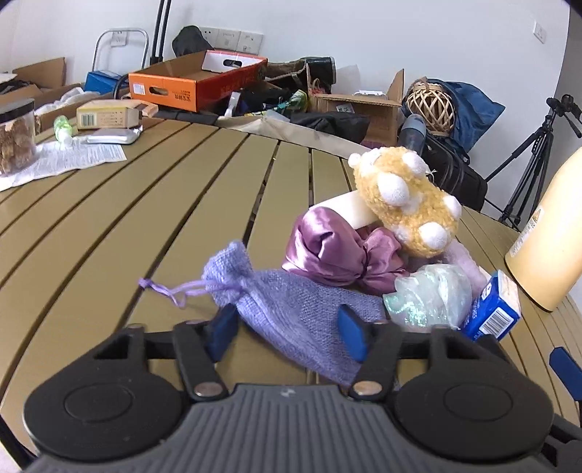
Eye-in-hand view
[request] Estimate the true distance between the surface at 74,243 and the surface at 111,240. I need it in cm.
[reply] 3.6 cm
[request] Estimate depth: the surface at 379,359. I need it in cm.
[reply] 7.2 cm
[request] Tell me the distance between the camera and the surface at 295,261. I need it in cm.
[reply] 19.2 cm
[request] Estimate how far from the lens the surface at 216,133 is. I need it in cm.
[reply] 45.4 cm
